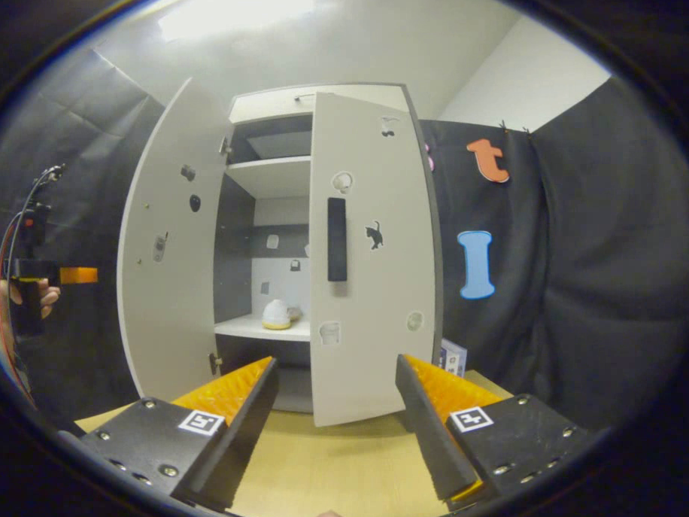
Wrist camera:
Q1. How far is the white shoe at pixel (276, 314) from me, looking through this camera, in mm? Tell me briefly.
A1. In this image, the depth of the white shoe at pixel (276, 314) is roughly 517 millimeters.

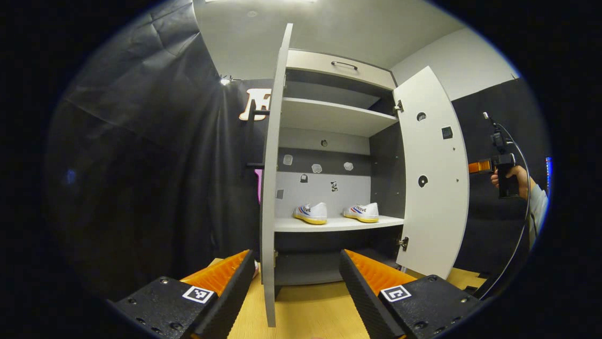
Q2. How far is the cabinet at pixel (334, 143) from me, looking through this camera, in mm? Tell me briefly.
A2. In this image, the depth of the cabinet at pixel (334, 143) is roughly 832 millimeters.

